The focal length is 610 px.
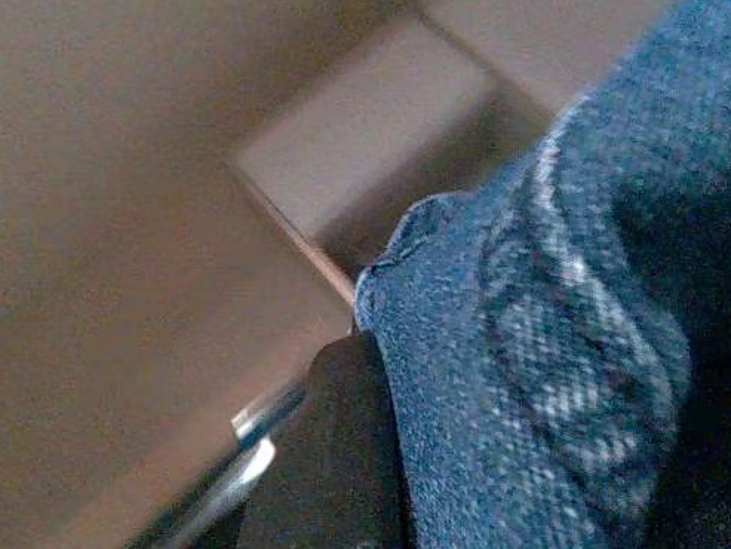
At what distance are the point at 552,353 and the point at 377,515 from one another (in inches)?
0.87

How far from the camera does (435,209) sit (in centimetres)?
10.9

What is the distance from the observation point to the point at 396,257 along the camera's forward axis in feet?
0.320

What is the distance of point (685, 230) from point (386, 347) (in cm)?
3.6

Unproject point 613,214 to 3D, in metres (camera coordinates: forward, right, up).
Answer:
(0.056, 0.023, 0.006)

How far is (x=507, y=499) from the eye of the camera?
5.2 centimetres

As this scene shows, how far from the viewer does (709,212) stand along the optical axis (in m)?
0.056

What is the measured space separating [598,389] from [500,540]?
0.052 ft

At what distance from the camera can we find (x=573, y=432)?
0.174 ft

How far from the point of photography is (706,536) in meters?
0.068

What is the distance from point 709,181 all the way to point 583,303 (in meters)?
0.016

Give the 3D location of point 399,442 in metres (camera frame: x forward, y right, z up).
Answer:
(0.063, 0.004, -0.018)

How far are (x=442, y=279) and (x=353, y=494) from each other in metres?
0.026

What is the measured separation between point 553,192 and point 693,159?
12mm

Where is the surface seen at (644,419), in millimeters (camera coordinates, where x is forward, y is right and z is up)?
(54, 25, -13)

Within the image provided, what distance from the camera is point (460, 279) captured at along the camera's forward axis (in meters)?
0.065

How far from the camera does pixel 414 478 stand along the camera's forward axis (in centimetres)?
6.0

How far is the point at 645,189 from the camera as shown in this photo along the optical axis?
0.181ft
